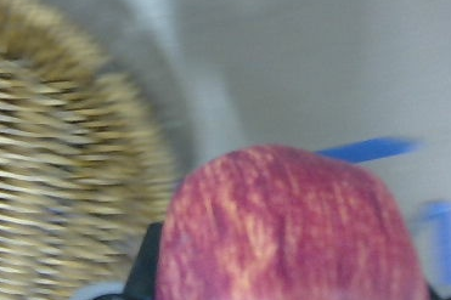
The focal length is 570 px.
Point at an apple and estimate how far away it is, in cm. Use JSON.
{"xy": [291, 265], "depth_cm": 10.2}
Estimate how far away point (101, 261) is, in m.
0.261
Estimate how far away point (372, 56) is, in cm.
23.7
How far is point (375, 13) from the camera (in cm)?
23.2
